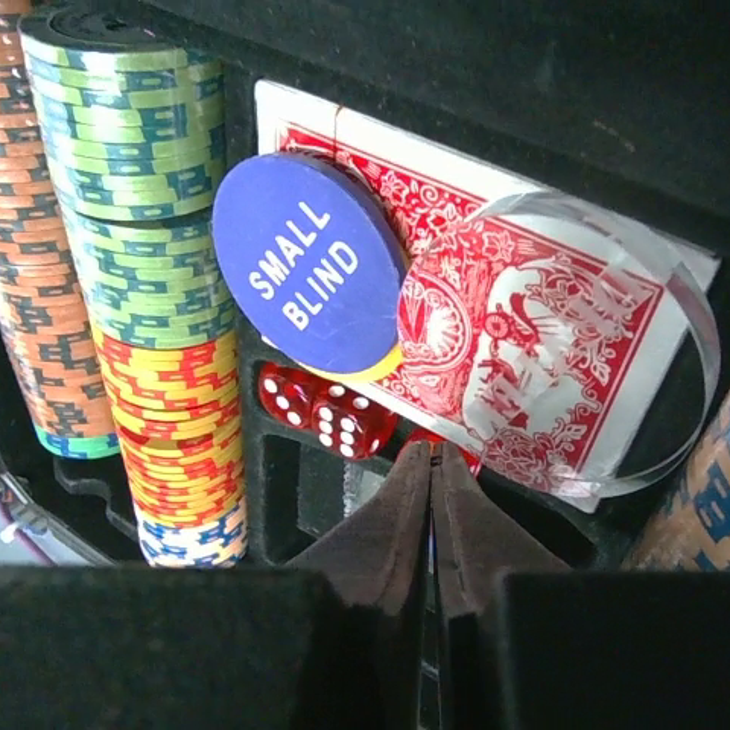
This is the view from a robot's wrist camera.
What is the depth gap between the gripper fingertips and the round blue button, along the approach direction only? 2.1 centimeters
Is the round blue button located on the left relative to the gripper in this image? Yes
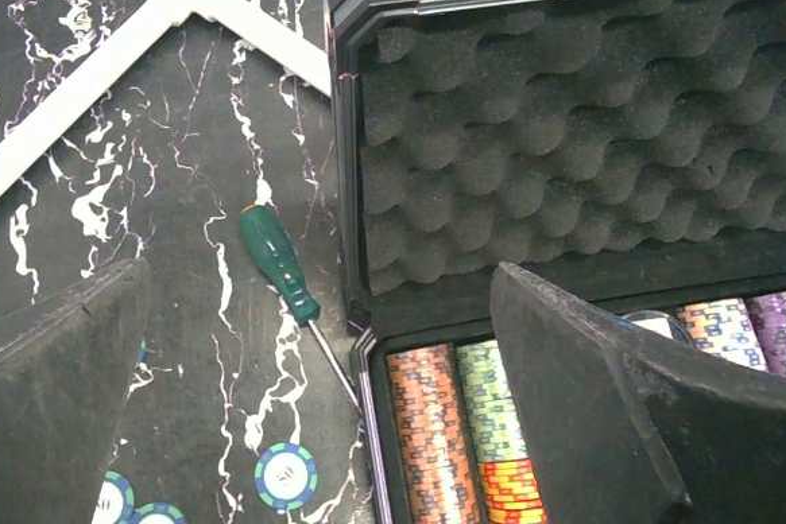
What is the depth gap between the gripper fingertips and the green-handled screwdriver, along the approach direction only? 15.2 centimeters
Is the lid near (620, 82) located on the left relative to the gripper in this image? No
